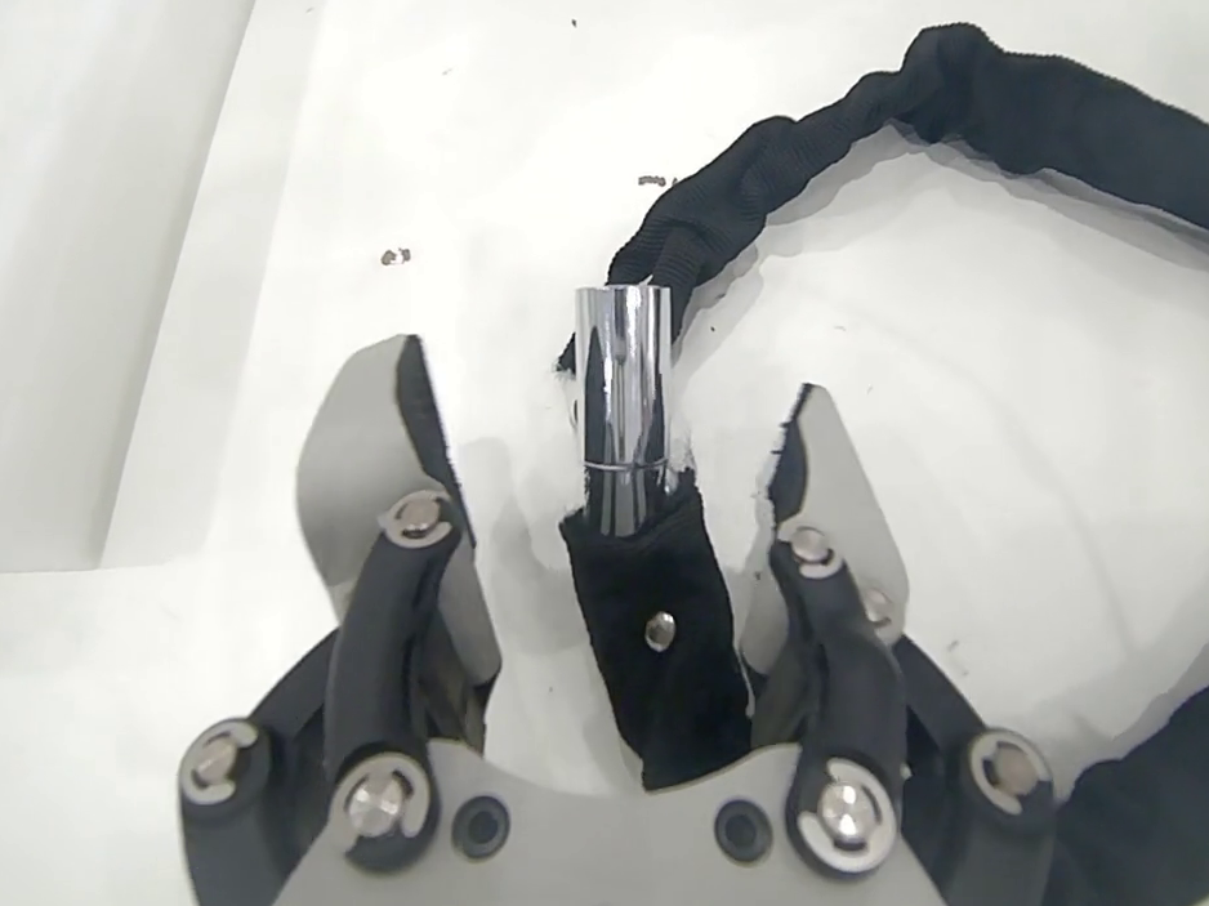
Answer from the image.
Input: Compute the real length of the silver cylinder. In m, please. Round it.
Output: around 0.05 m
